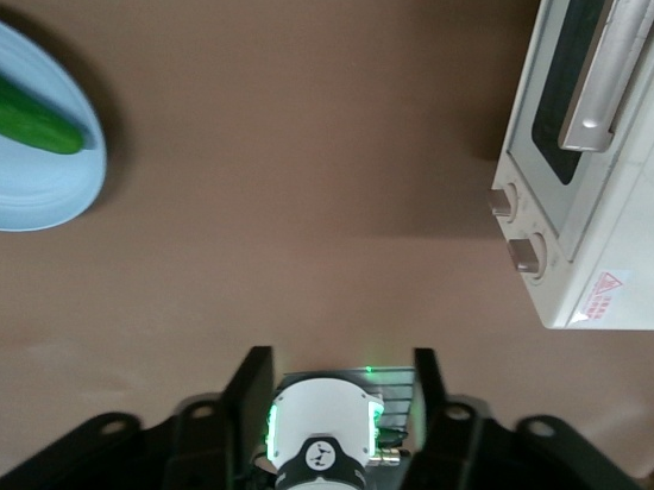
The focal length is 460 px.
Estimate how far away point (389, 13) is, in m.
0.398
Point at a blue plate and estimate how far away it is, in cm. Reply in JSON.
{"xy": [42, 187], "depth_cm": 46.0}
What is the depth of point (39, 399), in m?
0.669
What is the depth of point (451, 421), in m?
0.102
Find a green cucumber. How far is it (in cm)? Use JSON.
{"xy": [23, 120], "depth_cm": 38.8}
